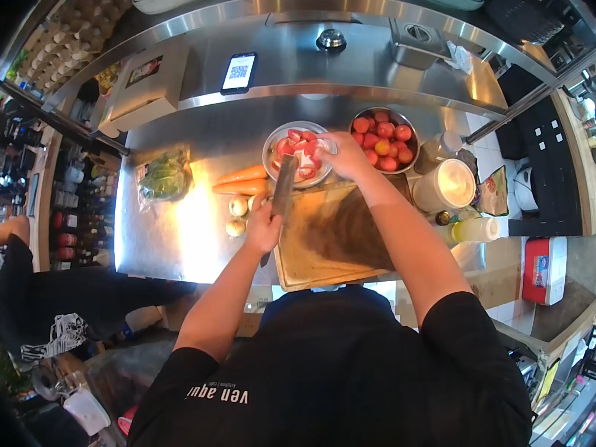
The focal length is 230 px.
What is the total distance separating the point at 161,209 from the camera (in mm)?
735

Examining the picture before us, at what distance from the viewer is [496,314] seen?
1.300 m

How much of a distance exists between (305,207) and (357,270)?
24.7 centimetres

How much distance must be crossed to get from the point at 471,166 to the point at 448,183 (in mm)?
158

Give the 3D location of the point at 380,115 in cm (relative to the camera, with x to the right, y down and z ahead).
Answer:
(26.1, -34.6, 64.3)

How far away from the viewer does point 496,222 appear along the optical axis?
47.1 centimetres

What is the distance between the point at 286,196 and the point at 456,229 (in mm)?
582

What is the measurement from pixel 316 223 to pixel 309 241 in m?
0.058

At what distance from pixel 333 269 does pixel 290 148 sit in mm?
401

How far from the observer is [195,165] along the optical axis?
70.65 inches

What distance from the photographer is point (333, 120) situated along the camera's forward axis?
0.837 meters

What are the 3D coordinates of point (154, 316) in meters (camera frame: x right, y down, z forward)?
(-0.973, 0.619, 1.231)

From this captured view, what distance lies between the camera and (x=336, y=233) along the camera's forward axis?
67.5 cm

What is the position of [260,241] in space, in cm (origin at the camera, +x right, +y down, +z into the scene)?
(-8.5, 4.2, 51.7)

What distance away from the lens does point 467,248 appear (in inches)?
25.89

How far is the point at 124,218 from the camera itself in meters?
0.750

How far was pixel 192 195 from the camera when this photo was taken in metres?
1.850
